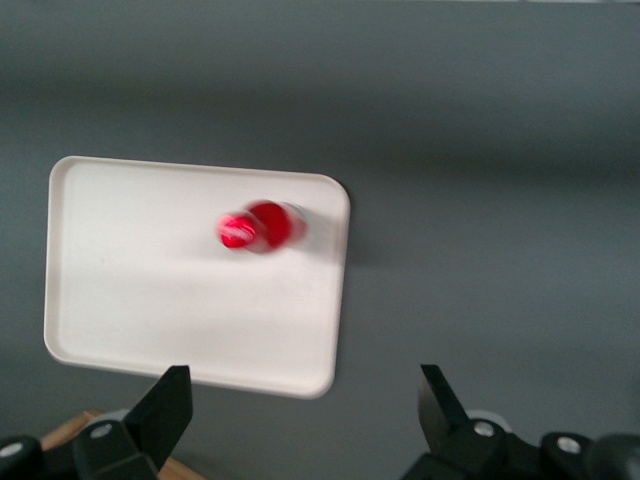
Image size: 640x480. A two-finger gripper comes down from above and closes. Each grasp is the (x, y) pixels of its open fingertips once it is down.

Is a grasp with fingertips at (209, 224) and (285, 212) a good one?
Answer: Yes

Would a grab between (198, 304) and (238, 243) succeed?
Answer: No

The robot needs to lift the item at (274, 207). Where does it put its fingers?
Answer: [[241, 197], [275, 258]]

